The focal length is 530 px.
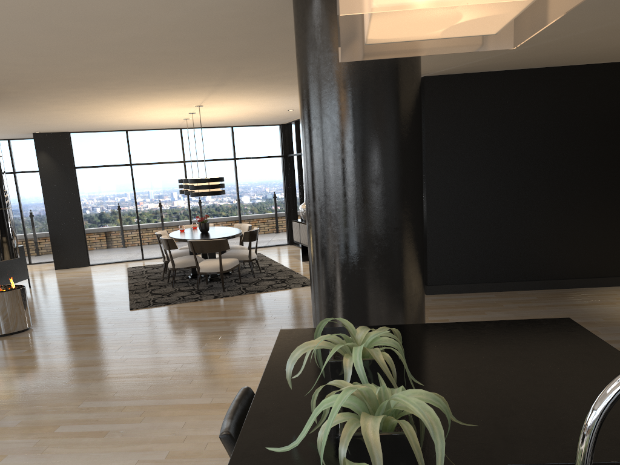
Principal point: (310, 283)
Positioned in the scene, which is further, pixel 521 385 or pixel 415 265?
pixel 415 265

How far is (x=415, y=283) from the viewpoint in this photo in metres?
3.38

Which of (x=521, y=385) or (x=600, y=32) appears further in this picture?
(x=600, y=32)

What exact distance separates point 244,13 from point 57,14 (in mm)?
1147

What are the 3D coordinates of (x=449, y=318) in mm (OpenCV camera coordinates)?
(1555, 384, 5956)

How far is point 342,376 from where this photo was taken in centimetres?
143

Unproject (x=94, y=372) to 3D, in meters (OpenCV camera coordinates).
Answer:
(-2.00, 0.82, 4.96)

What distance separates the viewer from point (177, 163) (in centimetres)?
1150

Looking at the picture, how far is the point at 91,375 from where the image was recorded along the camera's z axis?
193 inches

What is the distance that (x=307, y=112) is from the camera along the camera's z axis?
302 centimetres

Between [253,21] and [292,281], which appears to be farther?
[292,281]

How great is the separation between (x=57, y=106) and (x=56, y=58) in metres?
3.08

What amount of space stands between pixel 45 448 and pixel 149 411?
741 millimetres

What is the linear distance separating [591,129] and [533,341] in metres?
5.70

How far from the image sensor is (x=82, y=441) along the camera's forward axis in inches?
144

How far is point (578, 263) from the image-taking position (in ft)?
22.5

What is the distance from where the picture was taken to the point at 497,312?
19.8ft

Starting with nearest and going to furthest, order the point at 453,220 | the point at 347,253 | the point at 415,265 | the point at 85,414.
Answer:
the point at 347,253
the point at 415,265
the point at 85,414
the point at 453,220

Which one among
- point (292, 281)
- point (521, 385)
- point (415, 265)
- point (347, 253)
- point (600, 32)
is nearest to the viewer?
point (521, 385)

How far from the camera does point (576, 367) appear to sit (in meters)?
1.65

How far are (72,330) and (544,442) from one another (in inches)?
243

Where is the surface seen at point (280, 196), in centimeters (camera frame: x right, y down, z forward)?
(-69, -201, 1233)

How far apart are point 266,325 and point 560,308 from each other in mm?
3355
